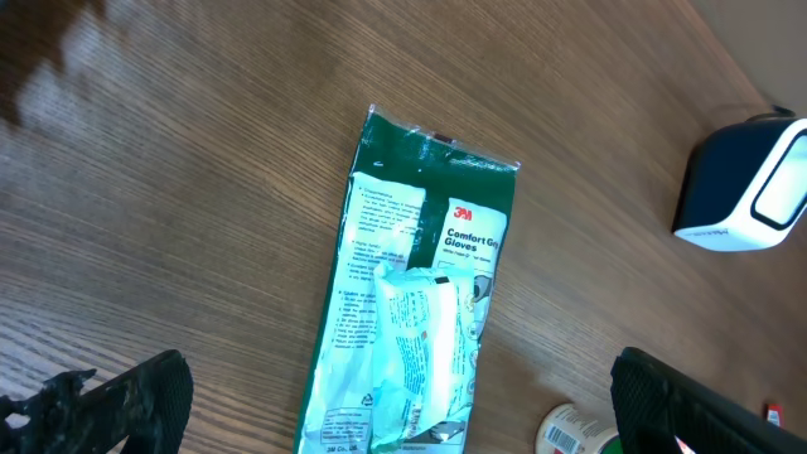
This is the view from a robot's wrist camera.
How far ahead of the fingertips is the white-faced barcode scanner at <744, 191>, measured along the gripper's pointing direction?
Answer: 26.4 centimetres
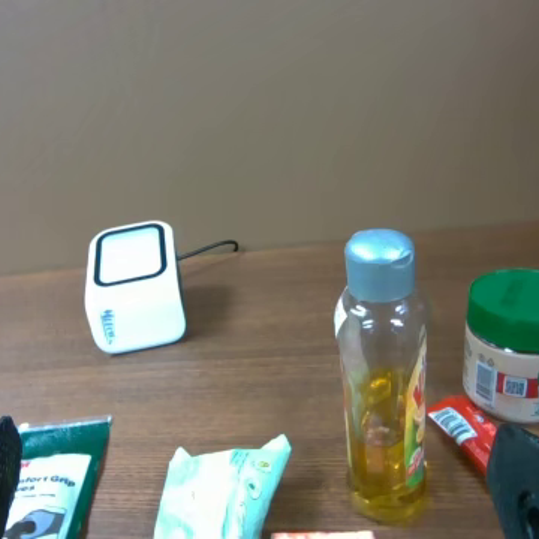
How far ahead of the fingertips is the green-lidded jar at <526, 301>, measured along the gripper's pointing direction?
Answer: 18.7 centimetres
